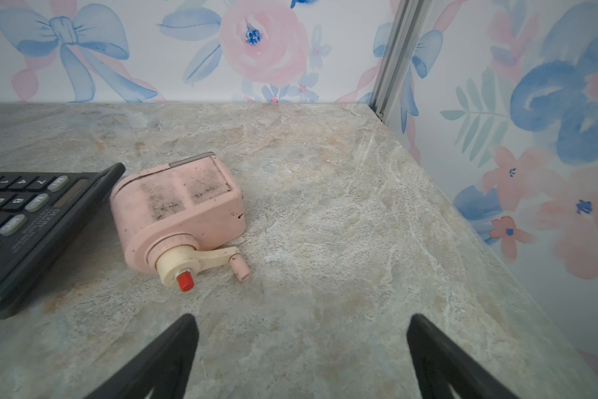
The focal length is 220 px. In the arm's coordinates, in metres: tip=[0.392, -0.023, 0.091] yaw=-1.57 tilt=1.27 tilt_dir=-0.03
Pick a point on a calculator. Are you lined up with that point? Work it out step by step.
Calculator: pixel (49, 204)
Spot straight below the gripper: (293, 373)
Offset right in the image ≈ -0.210 m
Offset up in the image ≈ 0.096 m
Image right, in the arm's axes = (cos(yaw), sin(yaw)) = (cos(-1.57), sin(-1.57)) = (0.001, -1.000)
Image up, in the arm's axes = (-sin(yaw), cos(yaw)) = (1.000, 0.001)
Move = offset right × image right + offset up × image up = -0.210 × (0.001, -1.000) + 0.096 × (1.000, 0.001) = (0.096, 0.210) m
Goal = tip + move = (0.392, -0.023) + (0.096, 0.210) = (0.488, 0.187) m
Distance to move = √(0.096² + 0.210²) = 0.231 m
Lined up (within 0.02 m)? 0.231 ≥ 0.02, so no
